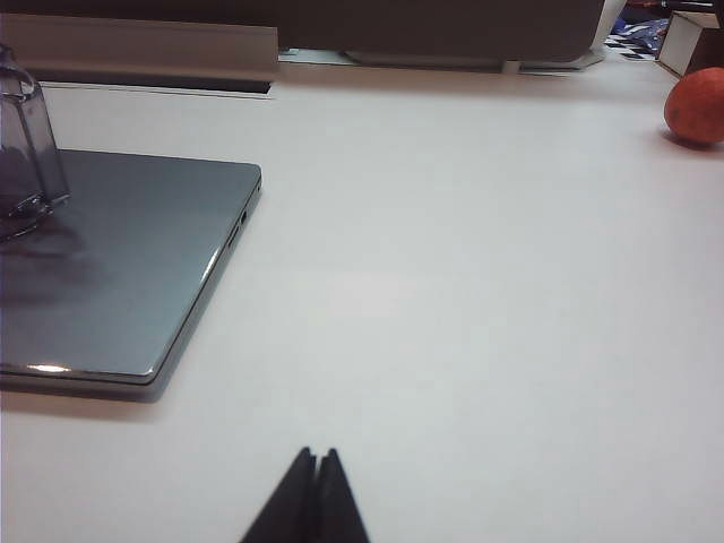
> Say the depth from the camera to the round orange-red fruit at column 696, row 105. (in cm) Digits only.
51.8
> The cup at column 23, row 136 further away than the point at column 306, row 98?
No
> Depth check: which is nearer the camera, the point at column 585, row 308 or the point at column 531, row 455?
point at column 531, row 455
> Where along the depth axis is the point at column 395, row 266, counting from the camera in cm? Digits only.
35.3
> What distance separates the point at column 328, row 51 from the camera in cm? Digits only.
70.5
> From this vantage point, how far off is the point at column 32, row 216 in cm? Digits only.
33.4
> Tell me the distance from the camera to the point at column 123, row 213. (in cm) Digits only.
35.4
